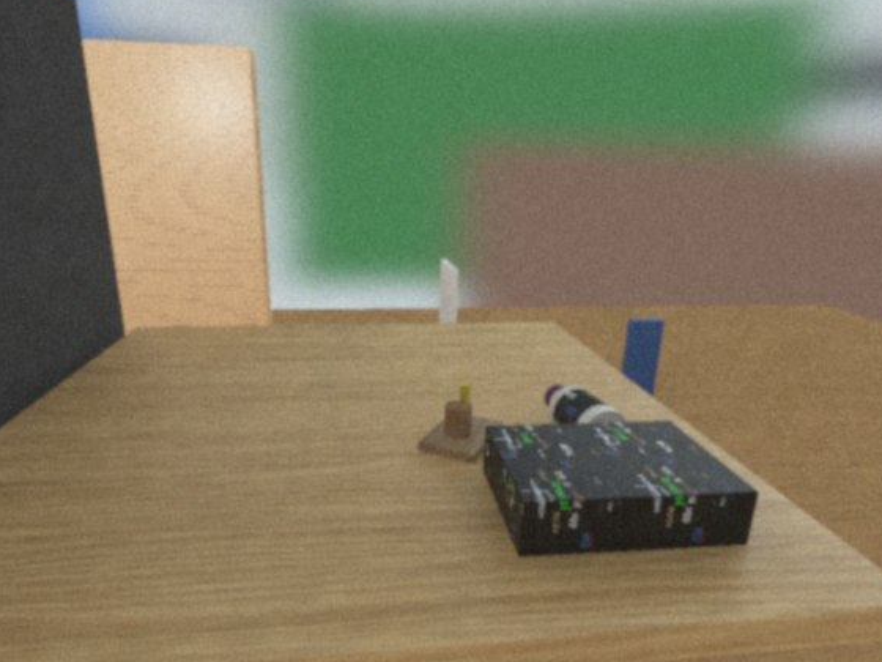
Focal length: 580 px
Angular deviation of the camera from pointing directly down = 75°
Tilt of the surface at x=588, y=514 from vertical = 0°
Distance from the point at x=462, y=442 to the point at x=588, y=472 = 15.6 centimetres
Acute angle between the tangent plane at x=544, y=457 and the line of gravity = 90°
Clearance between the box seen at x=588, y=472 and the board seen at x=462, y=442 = 1.6 centimetres
